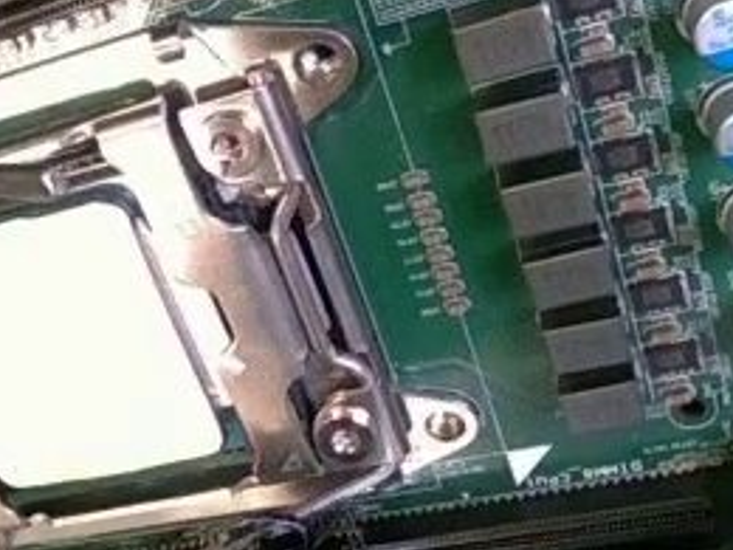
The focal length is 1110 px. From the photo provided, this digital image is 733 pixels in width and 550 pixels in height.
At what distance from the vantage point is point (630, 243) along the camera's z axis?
143 mm

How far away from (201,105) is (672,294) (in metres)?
0.064

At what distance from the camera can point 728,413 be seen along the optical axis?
156 mm

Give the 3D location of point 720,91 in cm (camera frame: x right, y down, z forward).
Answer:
(4.0, -2.1, 13.1)

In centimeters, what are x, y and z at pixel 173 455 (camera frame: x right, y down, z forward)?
(-2.8, 2.6, 15.8)

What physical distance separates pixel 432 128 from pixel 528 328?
0.104 feet

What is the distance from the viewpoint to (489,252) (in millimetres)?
145

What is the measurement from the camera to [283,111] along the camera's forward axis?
5.23 inches

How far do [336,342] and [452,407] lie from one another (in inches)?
0.80

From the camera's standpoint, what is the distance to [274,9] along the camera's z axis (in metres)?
0.130

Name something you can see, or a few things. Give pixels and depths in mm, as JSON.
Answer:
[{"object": "cpu", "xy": [60, 348], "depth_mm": 149}, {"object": "metal load plate", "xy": [291, 306], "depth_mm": 144}]

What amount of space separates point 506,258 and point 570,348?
0.014 m

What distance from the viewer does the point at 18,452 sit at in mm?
160

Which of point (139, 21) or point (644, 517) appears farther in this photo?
point (644, 517)

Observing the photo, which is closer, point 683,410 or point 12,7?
point 12,7

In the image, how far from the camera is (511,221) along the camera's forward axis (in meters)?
0.135

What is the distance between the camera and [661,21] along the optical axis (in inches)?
5.05
